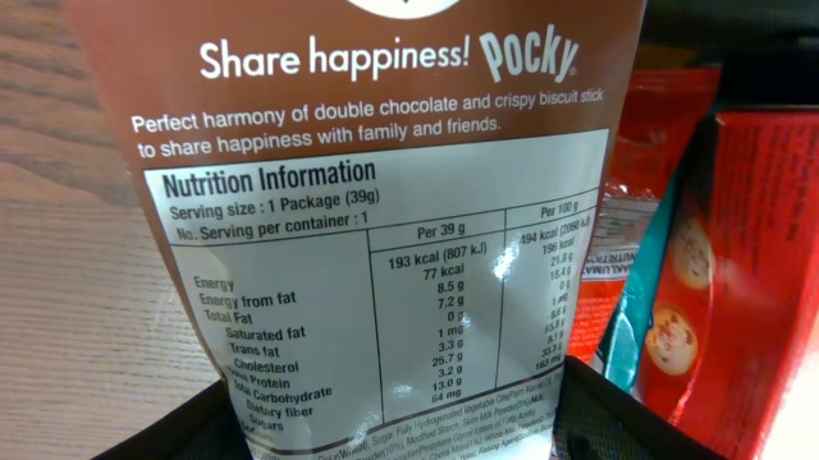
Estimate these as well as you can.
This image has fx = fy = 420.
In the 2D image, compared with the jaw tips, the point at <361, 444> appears lower.
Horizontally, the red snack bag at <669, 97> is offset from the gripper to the right.
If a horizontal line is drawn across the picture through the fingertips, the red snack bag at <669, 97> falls above it.
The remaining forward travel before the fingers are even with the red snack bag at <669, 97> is 3.4 cm.
